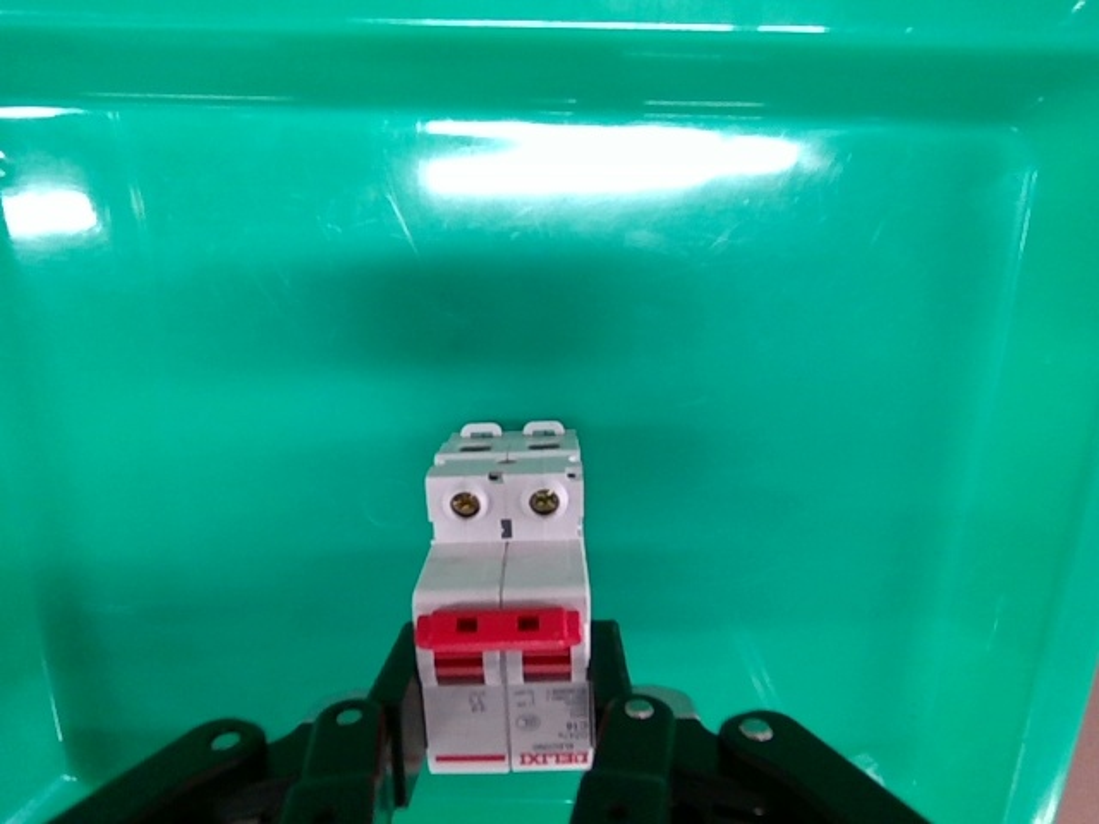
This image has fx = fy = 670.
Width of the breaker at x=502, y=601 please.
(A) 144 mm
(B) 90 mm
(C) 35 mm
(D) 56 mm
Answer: (C)
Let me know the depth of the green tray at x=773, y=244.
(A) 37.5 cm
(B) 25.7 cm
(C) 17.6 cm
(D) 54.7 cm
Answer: (C)
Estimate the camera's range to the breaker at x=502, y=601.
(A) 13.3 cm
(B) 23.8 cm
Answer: (A)
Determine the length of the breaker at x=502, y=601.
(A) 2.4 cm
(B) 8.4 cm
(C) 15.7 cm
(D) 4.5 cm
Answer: (B)
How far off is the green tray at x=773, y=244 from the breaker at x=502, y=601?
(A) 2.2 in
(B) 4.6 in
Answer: (B)
